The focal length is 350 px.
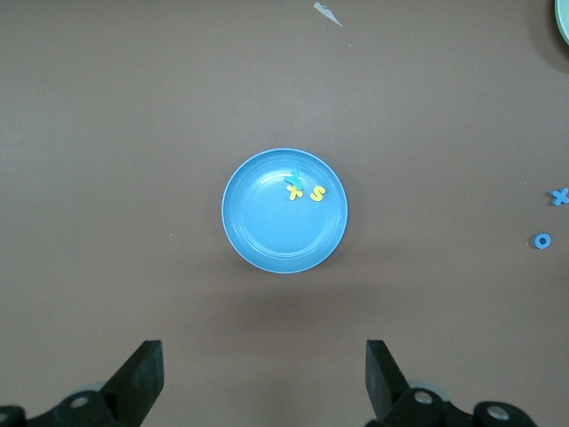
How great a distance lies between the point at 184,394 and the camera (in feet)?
2.005

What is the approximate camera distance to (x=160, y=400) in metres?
0.614

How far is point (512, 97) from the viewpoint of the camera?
0.531 m

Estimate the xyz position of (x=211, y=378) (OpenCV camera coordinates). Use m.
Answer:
(-0.134, 0.284, 0.605)

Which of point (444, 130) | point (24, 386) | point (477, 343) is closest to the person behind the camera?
point (444, 130)

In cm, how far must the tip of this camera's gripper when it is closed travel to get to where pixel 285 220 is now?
39.8

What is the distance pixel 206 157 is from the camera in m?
0.559

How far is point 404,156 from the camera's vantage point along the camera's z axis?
548 millimetres

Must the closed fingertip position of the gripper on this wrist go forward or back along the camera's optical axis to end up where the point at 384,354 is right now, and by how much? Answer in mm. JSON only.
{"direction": "back", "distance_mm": 31}

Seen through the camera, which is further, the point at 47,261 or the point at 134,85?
the point at 47,261

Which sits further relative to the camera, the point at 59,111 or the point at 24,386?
the point at 24,386

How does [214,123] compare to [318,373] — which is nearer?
[214,123]

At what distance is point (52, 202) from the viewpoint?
578 millimetres

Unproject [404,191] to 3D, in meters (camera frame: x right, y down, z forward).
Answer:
(0.188, -0.041, 0.554)

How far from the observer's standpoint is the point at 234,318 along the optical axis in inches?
23.24

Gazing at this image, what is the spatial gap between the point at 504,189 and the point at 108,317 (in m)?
0.698

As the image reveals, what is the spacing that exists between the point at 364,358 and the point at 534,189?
393 mm

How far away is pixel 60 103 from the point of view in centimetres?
55.8

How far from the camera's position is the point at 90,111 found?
0.558 m

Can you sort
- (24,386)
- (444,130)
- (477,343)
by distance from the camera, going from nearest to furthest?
(444,130), (477,343), (24,386)

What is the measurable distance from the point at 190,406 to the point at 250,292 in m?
0.241

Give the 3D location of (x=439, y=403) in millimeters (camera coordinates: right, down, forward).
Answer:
(45, 55, 102)

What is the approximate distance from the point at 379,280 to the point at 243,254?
0.229 metres

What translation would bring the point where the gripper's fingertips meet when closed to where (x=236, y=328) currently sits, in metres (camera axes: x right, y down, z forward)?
(-0.076, 0.129, 0.428)

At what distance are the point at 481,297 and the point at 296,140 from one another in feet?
1.317

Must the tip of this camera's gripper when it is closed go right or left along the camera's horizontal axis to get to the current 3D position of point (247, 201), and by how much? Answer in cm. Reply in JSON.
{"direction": "left", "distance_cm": 5.3}

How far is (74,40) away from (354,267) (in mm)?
581
